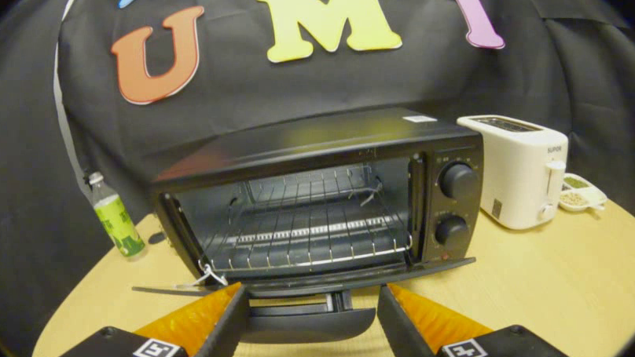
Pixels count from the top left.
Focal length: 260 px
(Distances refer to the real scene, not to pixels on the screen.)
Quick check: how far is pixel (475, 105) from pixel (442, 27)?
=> 0.278 m.
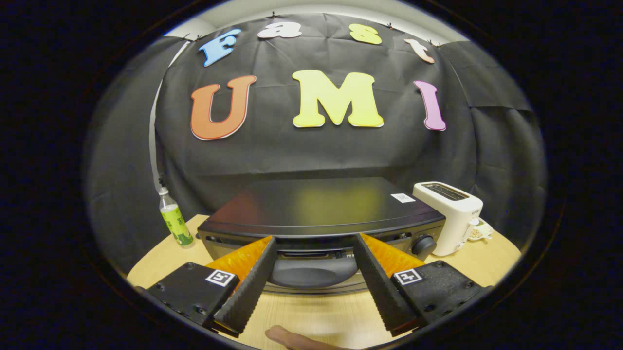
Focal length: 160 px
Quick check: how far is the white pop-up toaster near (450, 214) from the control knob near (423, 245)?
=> 0.163 m.
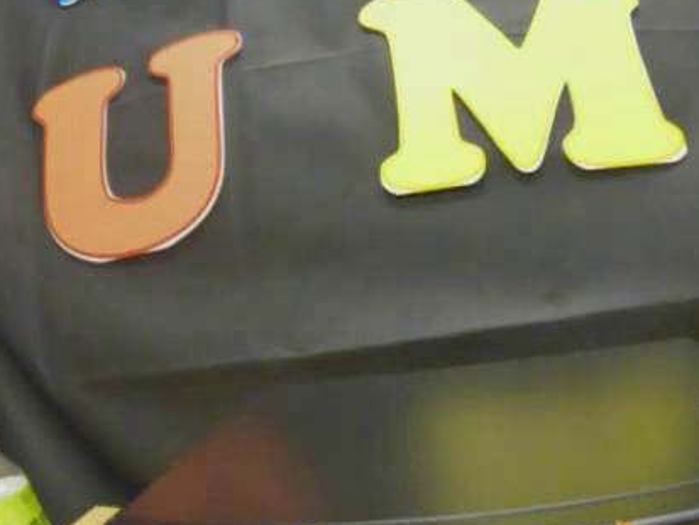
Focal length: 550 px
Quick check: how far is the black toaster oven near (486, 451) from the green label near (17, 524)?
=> 0.407 m.
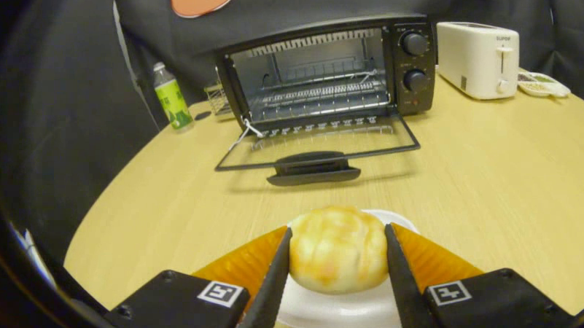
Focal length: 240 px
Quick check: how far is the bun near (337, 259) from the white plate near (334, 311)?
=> 0.081 m.
